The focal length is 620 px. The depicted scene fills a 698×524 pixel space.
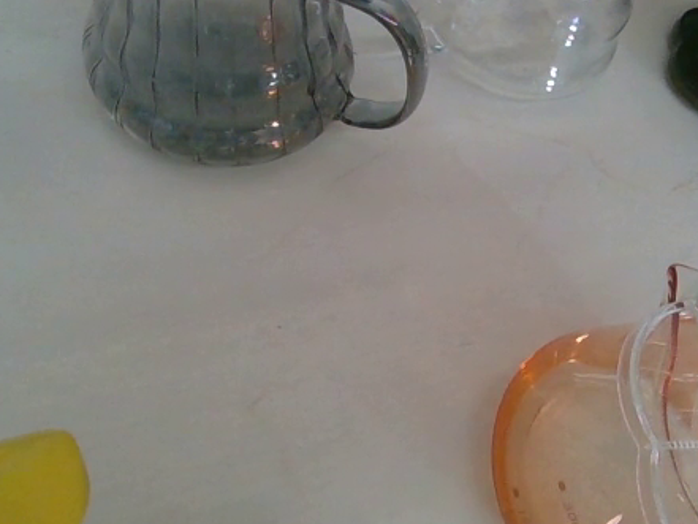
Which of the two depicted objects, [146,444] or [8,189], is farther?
[8,189]

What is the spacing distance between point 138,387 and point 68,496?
130 mm

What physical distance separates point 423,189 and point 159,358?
128 mm

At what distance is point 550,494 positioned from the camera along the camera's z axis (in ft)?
0.750

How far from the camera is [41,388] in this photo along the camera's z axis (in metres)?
0.216

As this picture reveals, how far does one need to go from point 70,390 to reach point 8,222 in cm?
6.9

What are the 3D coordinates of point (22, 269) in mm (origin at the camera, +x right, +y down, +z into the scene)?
(-117, 3, 230)

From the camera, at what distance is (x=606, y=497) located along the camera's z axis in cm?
23.2

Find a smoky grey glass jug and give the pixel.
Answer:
(217, 59)

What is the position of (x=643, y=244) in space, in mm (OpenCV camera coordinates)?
(137, -8, 281)

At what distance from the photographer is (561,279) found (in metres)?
0.266

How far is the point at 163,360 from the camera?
0.226 m

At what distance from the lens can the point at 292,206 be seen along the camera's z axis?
258 mm

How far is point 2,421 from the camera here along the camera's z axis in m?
0.210

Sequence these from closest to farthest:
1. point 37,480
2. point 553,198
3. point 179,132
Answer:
point 37,480
point 179,132
point 553,198

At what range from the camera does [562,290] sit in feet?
0.867

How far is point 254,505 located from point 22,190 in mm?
145

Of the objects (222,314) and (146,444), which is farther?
(222,314)
